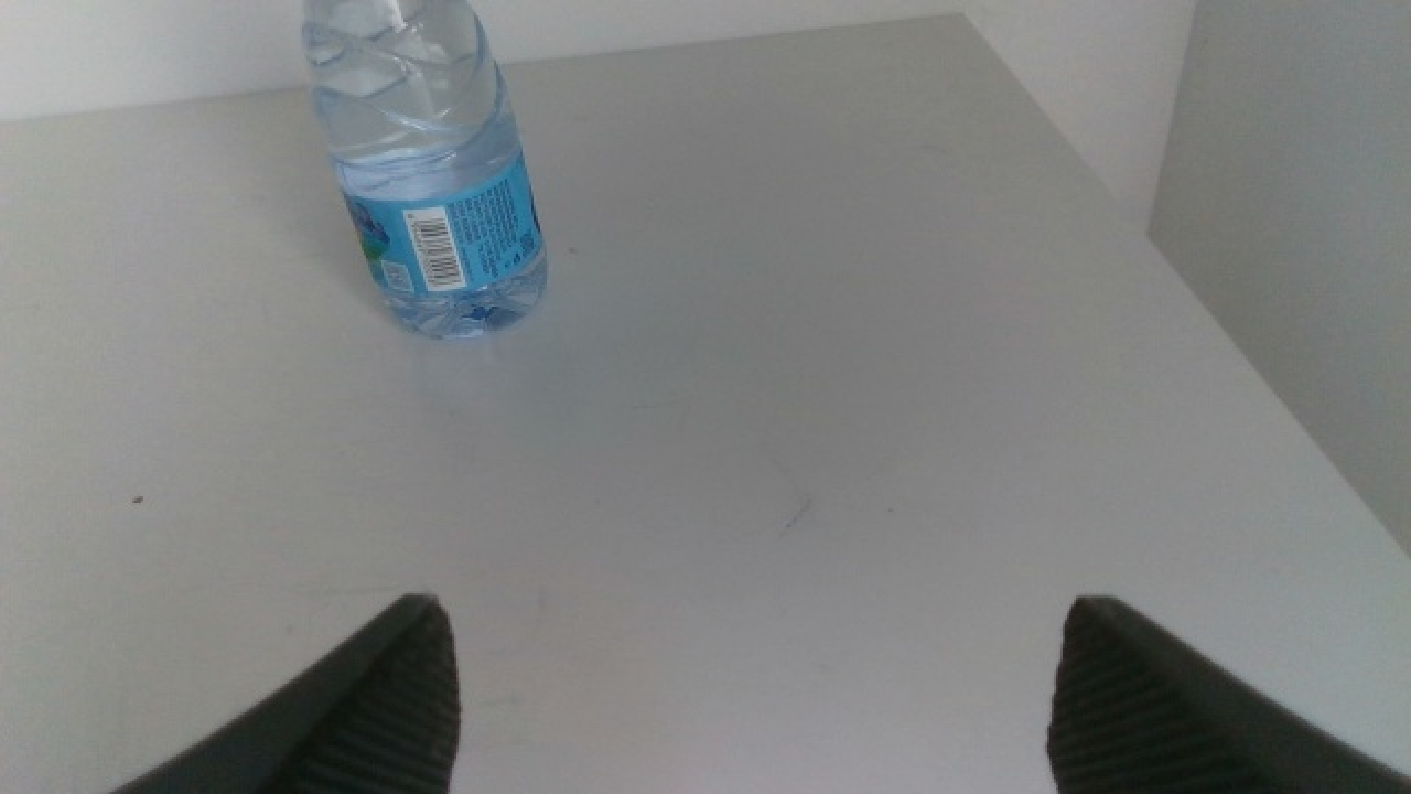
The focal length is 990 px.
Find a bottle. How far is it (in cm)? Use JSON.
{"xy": [431, 188], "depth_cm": 34.2}
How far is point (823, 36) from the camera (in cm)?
61.4
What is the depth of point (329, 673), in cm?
9.5
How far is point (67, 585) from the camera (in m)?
0.30
